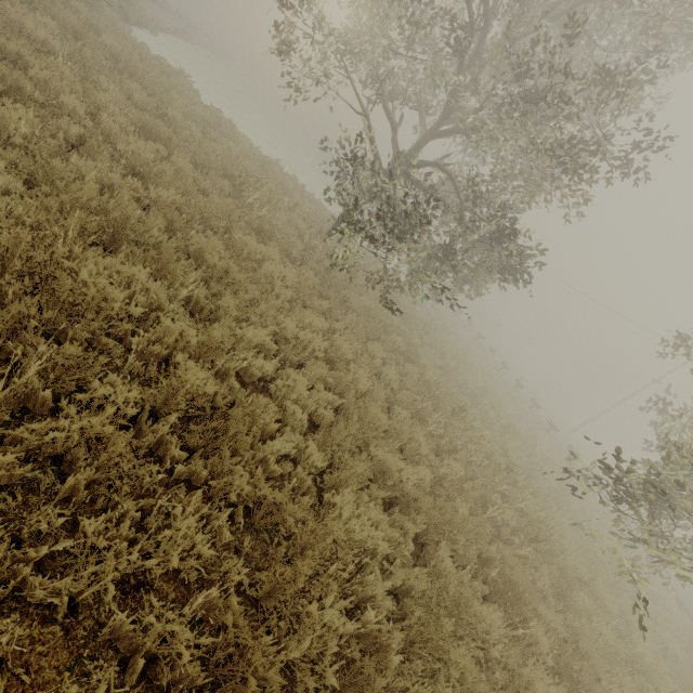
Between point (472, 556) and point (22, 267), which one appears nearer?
point (22, 267)

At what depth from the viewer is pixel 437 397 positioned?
9.47m

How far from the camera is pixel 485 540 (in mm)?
6309

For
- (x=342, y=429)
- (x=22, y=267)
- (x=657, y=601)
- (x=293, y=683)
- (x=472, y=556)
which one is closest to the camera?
(x=293, y=683)

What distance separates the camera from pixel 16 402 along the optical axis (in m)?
2.68

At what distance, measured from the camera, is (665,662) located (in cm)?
902

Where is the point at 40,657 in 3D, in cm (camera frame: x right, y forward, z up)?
(-176, 199, -179)

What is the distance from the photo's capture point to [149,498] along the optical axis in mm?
2773

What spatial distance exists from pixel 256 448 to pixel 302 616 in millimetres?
1674

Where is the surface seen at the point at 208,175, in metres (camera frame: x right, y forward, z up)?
(-3.41, 8.55, 4.21)

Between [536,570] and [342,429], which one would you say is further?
[536,570]

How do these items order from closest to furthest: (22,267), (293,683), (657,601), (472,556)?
(293,683) → (22,267) → (472,556) → (657,601)

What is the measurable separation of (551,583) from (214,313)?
874 centimetres

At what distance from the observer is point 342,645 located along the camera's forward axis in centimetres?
308

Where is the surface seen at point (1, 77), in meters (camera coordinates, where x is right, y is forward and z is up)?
(-5.23, 5.25, 4.08)

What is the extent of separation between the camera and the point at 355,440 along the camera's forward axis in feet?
19.6

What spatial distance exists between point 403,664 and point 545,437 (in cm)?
2044

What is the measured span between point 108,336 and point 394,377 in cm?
563

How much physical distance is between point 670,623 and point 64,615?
54.5 feet

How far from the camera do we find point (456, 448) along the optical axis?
7.42 metres

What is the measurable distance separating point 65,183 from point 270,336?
3.26m

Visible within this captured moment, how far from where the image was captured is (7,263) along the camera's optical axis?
10.6 feet

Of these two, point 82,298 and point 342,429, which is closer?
point 82,298
